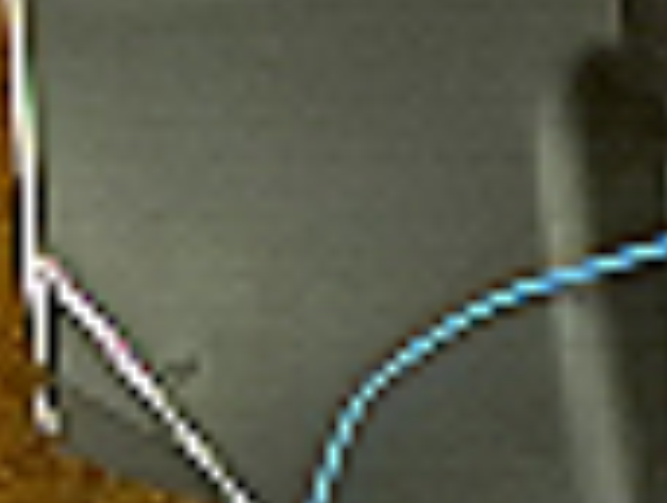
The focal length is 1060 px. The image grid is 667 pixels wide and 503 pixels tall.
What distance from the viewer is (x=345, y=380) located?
1.288ft

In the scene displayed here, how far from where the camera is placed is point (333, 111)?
1.327ft

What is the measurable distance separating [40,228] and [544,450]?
0.199 m

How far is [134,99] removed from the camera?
1.311ft

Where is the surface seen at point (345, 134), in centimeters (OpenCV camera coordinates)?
(0.6, -4.4, 40.4)

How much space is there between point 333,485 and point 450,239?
10.1 centimetres

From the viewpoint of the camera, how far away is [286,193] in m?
0.400

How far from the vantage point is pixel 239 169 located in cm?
40.0

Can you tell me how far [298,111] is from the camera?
40.4 cm

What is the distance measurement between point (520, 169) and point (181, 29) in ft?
0.445

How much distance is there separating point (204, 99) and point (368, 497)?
0.158m

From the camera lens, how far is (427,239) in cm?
39.9

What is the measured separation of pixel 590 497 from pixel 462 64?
0.173 m

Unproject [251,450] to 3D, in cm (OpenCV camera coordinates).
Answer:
(-2.9, 7.2, 38.8)

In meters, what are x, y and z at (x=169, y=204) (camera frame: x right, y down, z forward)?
(-0.058, -0.017, 0.397)

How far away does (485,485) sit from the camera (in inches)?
15.43

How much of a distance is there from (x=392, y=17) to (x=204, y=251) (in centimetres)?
11.4

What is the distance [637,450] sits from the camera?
0.384 meters
